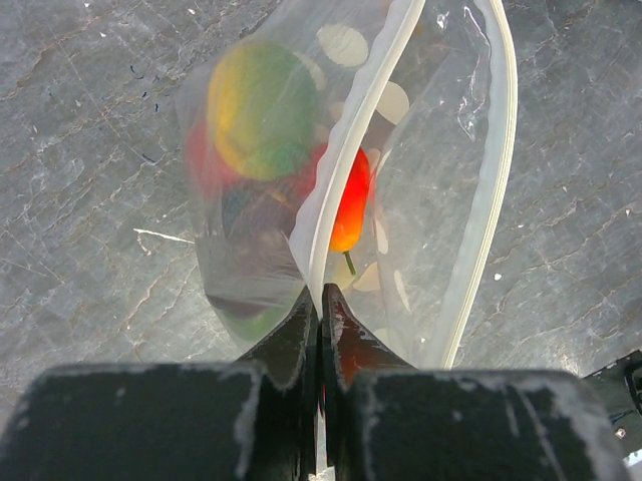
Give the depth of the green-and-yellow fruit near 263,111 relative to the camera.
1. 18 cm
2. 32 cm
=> 2
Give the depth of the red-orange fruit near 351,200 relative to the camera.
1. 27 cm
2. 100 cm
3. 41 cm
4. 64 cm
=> 1
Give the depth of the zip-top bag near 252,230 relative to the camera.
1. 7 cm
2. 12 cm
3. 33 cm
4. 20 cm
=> 3
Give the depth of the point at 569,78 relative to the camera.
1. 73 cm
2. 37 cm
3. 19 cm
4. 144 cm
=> 2
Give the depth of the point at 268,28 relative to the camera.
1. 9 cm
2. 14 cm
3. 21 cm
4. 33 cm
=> 4
